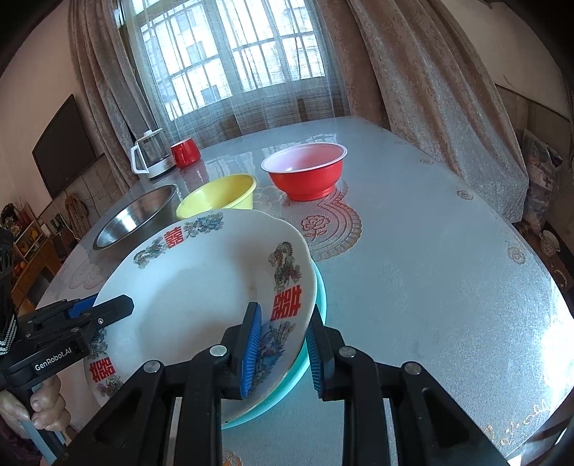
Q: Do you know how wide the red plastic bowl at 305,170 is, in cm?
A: roughly 9.0 centimeters
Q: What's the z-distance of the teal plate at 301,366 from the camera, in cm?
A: Maybe 11.9 centimeters.
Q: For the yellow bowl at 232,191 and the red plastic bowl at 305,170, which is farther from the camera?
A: The yellow bowl is the farther one.
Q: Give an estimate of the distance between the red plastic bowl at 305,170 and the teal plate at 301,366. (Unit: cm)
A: That's roughly 19.7 centimeters.
